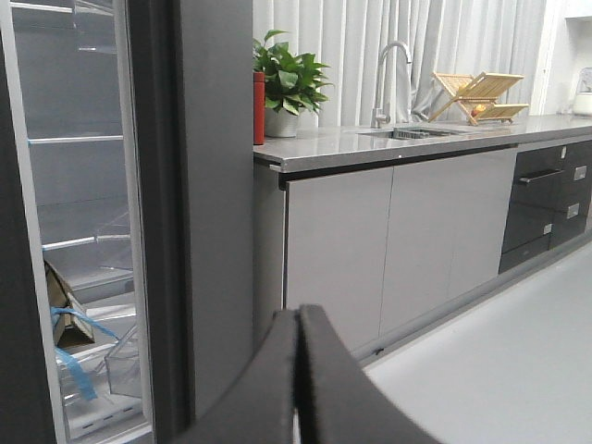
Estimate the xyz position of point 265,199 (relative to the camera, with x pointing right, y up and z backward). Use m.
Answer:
(-0.105, 0.039, -1.363)

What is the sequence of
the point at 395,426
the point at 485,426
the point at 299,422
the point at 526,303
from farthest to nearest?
1. the point at 526,303
2. the point at 485,426
3. the point at 299,422
4. the point at 395,426

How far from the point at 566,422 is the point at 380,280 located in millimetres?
720

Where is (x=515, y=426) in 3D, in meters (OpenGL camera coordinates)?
(0.661, -0.657, -1.398)

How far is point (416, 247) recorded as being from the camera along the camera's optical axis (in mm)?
1830

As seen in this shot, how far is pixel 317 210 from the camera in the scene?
1.434 m

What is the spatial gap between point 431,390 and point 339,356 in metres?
1.592

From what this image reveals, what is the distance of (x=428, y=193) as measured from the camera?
5.958 ft

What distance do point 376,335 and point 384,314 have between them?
0.276ft

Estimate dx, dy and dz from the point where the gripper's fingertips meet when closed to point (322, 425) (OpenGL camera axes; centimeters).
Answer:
(0.3, 0.1, 5.0)

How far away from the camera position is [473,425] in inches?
54.84

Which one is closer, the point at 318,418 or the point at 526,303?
the point at 318,418

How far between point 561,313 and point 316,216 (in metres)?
1.341

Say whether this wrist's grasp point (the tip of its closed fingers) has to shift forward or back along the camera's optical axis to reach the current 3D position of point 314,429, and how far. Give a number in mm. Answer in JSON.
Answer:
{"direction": "back", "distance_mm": 45}

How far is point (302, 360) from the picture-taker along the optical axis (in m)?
0.091

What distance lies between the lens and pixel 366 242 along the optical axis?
1.617 meters

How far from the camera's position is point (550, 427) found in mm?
1401

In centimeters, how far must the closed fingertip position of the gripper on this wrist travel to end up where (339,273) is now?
144.6

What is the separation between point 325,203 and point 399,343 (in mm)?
686

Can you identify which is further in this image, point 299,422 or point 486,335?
point 486,335

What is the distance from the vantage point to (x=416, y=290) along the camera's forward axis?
1.880m

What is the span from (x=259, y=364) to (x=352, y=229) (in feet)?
4.876

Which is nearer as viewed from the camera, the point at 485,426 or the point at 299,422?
the point at 299,422

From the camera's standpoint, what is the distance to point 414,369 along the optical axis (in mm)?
1616

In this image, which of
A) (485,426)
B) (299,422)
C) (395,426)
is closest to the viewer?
(395,426)

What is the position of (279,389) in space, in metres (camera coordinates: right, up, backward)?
(-0.003, -0.030, -0.077)
